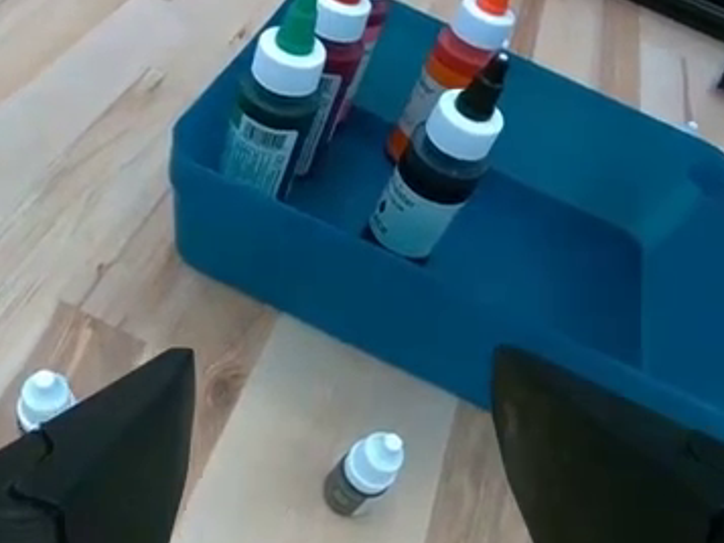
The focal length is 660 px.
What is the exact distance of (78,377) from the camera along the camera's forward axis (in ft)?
0.811

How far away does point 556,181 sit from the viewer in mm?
419

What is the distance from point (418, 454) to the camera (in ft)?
0.920

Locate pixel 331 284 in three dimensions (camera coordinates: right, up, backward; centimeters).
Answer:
(-1.3, -0.5, -27.4)

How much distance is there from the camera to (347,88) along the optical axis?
0.323 meters

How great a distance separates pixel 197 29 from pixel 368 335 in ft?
0.812

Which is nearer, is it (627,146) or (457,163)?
(457,163)

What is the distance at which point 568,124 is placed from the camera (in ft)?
1.289

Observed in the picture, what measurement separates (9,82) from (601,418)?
351mm

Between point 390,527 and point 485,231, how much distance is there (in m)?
0.186

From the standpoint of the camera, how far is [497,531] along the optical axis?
272mm

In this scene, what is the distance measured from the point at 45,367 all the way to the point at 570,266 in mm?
285

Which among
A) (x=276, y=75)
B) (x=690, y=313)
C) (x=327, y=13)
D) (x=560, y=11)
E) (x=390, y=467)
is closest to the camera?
(x=390, y=467)

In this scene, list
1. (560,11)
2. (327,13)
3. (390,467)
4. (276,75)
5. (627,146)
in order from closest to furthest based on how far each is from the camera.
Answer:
1. (390,467)
2. (276,75)
3. (327,13)
4. (627,146)
5. (560,11)

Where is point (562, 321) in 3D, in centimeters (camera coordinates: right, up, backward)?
(10.4, -2.6, -36.0)

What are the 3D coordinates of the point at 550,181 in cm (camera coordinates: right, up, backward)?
(11.5, 5.6, -42.0)

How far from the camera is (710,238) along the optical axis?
0.367m

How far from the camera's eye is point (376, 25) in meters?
0.343

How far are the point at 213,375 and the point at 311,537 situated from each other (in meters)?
0.075

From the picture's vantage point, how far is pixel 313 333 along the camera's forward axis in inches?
11.78

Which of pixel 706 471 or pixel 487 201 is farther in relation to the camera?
pixel 487 201

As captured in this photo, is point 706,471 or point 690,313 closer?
point 706,471
